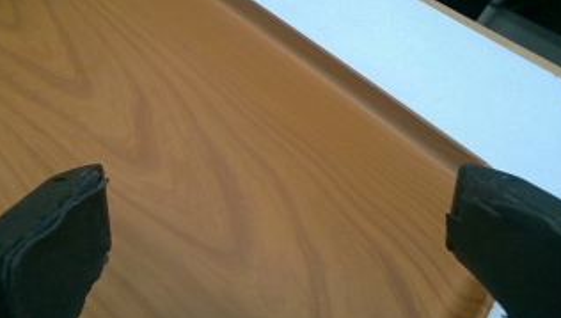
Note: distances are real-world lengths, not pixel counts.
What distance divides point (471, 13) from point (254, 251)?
5.607 ft

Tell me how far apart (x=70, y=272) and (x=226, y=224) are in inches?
2.96

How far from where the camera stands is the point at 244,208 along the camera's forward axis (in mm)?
152

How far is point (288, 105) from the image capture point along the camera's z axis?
0.21 m

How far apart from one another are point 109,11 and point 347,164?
16.4 cm

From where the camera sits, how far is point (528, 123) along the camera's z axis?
287 millimetres

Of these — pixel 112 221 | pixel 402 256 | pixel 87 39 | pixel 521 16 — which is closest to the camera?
pixel 112 221

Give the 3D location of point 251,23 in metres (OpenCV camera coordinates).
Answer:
(-0.020, -0.091, 0.257)

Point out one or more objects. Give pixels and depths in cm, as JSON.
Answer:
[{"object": "white tabletop", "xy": [439, 55], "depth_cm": 32.6}]

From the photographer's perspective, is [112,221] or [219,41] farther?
[219,41]

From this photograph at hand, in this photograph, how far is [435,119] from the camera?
25.3cm

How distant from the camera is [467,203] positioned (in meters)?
0.09

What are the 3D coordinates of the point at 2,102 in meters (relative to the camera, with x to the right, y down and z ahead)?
(-0.116, -0.024, 0.150)

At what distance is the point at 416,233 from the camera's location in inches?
6.78

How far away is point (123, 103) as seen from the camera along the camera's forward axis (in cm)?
17.1

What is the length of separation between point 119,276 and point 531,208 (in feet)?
0.36

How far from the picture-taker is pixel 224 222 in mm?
144

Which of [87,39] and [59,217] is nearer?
[59,217]
